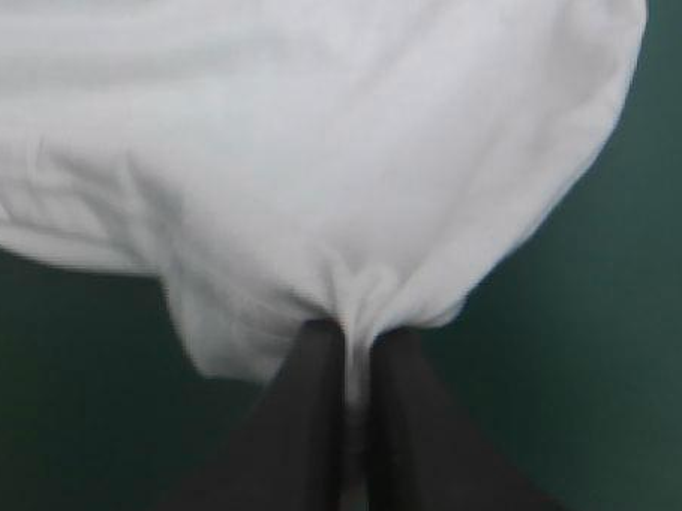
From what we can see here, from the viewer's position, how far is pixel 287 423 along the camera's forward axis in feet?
0.29

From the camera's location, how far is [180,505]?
0.07 m

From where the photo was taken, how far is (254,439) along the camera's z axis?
0.280 ft

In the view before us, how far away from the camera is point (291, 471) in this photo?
0.260 ft

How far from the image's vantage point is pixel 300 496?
7.5cm

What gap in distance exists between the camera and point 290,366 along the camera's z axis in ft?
0.34

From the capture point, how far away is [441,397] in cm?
9.5

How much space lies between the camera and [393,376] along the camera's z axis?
0.10 metres

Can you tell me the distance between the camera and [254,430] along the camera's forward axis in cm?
8.7
